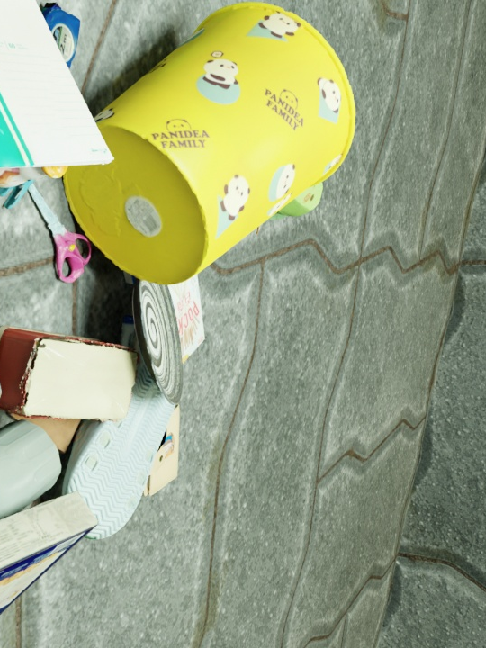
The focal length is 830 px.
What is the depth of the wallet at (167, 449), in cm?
115.0
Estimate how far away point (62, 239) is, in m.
0.850
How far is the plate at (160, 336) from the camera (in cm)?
95.4
